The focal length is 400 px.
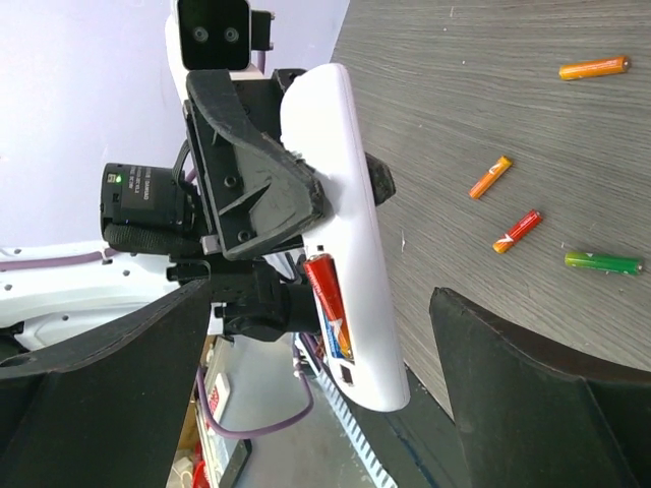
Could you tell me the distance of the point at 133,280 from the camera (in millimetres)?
326

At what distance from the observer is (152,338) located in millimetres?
99

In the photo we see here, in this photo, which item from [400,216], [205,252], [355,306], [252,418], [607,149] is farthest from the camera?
[252,418]

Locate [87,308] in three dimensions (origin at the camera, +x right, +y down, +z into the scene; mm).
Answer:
(-215, 58, 355)

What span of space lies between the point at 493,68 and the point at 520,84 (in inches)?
1.45

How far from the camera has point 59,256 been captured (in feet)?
1.079

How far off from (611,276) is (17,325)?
478 millimetres

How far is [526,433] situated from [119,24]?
65.5 cm

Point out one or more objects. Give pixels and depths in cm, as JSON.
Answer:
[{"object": "green battery", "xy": [602, 263], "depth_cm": 25.1}, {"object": "red battery", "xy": [327, 300], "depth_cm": 15.9}, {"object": "white remote control", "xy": [342, 172], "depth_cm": 14.8}]

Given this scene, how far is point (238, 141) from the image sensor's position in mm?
177

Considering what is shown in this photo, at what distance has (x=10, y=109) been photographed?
1.754 ft

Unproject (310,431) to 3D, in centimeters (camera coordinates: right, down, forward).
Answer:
(-2.2, 24.9, 52.5)

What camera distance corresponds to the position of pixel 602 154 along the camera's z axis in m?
0.267

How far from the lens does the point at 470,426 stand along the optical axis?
0.354 ft

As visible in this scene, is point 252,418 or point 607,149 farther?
point 252,418

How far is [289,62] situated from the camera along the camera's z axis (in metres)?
0.646

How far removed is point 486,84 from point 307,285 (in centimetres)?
30.8
